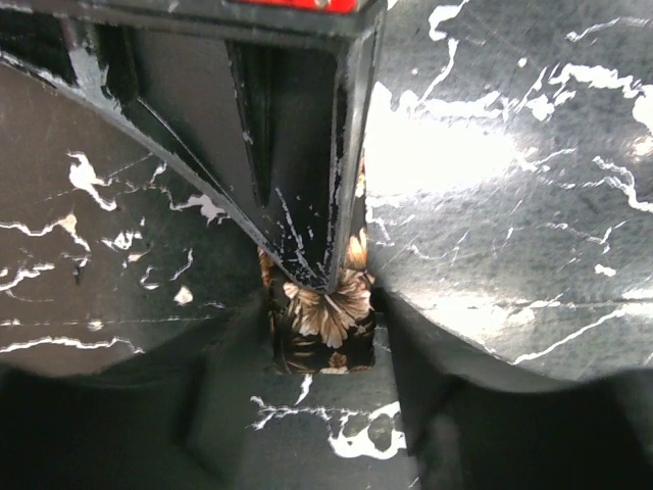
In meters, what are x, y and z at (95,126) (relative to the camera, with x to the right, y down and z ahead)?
(-0.083, -0.044, 0.140)

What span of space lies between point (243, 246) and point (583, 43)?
0.476ft

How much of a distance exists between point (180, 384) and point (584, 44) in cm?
17.1

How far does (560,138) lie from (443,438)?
124 millimetres

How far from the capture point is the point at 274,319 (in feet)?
0.436

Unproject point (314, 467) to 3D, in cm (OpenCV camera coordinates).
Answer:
(-0.6, 9.1, 16.6)

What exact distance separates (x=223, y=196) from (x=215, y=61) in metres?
0.035

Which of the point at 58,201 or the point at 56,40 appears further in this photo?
the point at 58,201

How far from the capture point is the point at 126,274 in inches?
5.87

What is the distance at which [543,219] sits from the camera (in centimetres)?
15.3

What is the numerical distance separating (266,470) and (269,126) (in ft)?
0.463

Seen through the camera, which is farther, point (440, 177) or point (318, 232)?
point (440, 177)

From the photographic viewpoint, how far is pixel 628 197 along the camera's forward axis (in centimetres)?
15.3

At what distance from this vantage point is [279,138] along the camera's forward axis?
95 mm

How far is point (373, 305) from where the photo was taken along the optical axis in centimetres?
14.5

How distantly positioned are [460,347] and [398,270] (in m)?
0.062

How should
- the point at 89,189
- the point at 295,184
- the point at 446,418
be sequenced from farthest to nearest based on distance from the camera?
the point at 89,189
the point at 295,184
the point at 446,418

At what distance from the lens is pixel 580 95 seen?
14.6cm

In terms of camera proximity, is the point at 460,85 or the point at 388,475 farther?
the point at 388,475

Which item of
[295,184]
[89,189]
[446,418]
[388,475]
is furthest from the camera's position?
[388,475]

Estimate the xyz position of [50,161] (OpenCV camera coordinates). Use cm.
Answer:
(-10.0, -3.1, 14.1)

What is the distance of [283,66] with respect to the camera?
8.4 centimetres

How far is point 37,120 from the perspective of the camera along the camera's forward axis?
0.456ft
